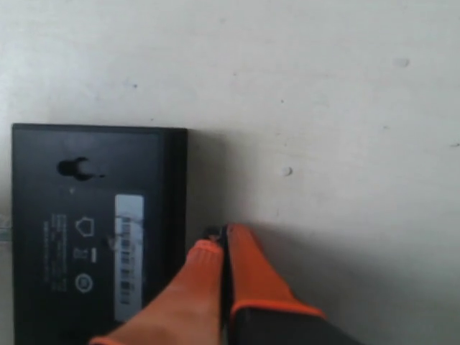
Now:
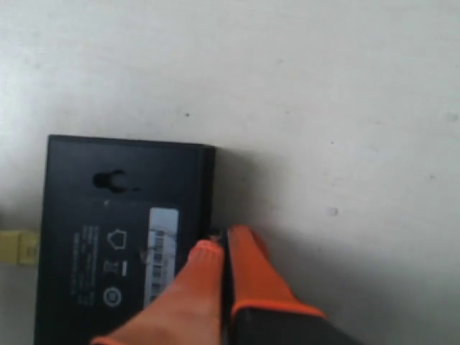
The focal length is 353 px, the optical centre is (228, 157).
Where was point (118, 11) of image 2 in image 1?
[28, 10]
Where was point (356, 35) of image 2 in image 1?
[260, 11]
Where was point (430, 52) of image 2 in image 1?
[333, 22]
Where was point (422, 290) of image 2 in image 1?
[345, 262]
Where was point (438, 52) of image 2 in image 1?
[341, 21]
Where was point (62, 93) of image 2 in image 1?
out of view
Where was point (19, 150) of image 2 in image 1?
out of view
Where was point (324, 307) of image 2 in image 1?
hidden
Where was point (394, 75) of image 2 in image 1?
[300, 49]
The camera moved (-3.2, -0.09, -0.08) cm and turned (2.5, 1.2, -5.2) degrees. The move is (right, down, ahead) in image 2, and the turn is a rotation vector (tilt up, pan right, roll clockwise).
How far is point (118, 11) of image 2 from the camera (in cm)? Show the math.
Same point in image 1: (28, 10)
Lens distortion: small
With the camera's turn undone = (28, 10) rotated by (-2.5, -1.2, 5.2) degrees = (35, 9)
Shift in x = 35 - 118 = -83 px
Pixels from centre = 35 - 228 = -193 px
Depth = (focal length * move right - pixels from centre * move ahead) / shift = (353 * (-3.2) - (-193) * (-0.08)) / (-83) = (-1129.6 - 15.44) / (-83) = -1145.04 / (-83) = 13.8 cm
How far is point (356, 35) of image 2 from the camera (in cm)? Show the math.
Same point in image 1: (260, 11)
Lens distortion: small
With the camera's turn undone = (260, 11) rotated by (-2.5, -1.2, 5.2) degrees = (264, 32)
Shift in x = 264 - 356 = -92 px
Pixels from centre = 264 - 228 = 36 px
Depth = (focal length * move right - pixels from centre * move ahead) / shift = (353 * (-3.2) - 36 * (-0.08)) / (-92) = (-1129.6 - (-2.88)) / (-92) = -1126.72 / (-92) = 12.2 cm
